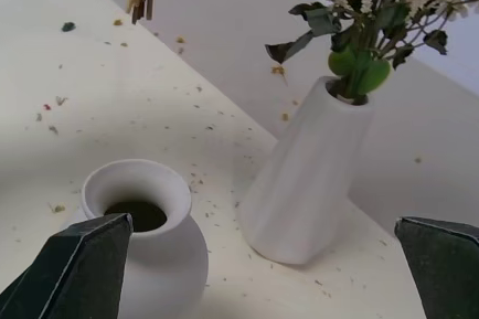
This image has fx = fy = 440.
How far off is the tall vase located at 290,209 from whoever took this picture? Roughly 31.2 cm.
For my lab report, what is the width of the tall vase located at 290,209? Roughly 6.0 cm.
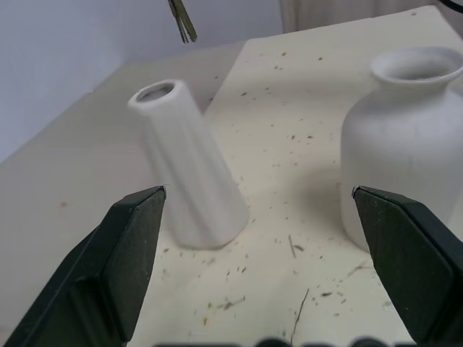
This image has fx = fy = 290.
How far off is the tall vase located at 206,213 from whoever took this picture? Roughly 21.5 cm.
